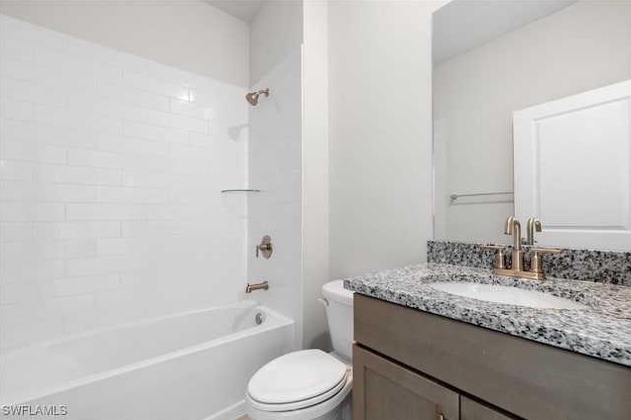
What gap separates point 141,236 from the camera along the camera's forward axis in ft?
5.97

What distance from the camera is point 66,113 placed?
1601 mm

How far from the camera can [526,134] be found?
39.5 inches

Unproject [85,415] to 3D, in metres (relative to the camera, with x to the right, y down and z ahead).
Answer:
(-0.90, 0.81, 1.10)

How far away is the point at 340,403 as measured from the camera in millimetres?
1171

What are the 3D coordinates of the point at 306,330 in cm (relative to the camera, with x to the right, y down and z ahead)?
(-6, 72, 168)

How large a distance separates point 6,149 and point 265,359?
5.76 feet

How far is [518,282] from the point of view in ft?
2.83

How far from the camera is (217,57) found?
2149 millimetres

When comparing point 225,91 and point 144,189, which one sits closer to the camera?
point 144,189

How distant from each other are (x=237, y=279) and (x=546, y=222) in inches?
76.4

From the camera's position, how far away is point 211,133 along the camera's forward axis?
211 centimetres

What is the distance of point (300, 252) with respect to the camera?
1.70m

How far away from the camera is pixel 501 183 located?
1066 millimetres

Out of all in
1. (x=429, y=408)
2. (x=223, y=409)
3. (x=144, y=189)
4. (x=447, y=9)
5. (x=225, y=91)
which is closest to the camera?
(x=429, y=408)

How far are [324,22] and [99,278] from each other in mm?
2136

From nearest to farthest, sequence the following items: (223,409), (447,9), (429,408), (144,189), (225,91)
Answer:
(429,408) → (447,9) → (223,409) → (144,189) → (225,91)

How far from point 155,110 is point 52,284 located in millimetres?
1192

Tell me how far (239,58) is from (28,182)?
1.61 meters

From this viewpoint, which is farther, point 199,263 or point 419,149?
point 199,263

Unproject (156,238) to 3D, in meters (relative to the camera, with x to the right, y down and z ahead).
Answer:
(-1.06, 0.19, 1.87)

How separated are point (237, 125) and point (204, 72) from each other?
43cm

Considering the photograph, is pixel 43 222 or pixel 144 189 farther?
pixel 144 189
